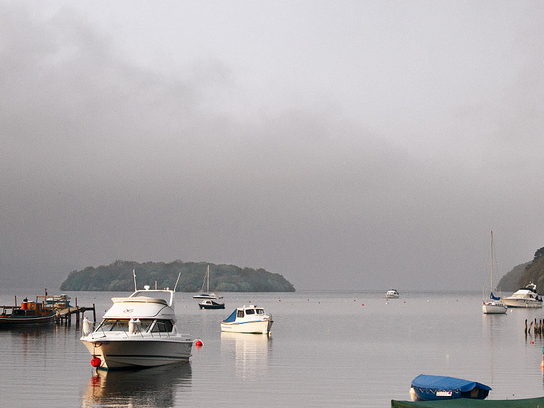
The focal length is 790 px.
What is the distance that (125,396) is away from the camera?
35.8 meters

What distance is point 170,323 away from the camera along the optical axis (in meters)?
48.6

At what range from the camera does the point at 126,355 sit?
44.7 meters

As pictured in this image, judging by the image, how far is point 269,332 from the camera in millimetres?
78988

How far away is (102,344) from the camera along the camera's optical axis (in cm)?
4337

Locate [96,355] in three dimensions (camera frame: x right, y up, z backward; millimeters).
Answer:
(-9651, -8366, -44168)

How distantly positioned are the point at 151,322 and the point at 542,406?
27081mm

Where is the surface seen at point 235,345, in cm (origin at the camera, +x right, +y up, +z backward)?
(-314, -1222, -6829)

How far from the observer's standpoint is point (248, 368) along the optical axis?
1933 inches

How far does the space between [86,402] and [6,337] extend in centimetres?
4800

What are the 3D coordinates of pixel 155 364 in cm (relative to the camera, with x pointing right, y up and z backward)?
(-676, -935, -4631)

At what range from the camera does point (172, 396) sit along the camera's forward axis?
117 ft

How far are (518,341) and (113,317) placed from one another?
42814 mm

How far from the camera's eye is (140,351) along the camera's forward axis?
45.1 m

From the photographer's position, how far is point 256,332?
79761mm
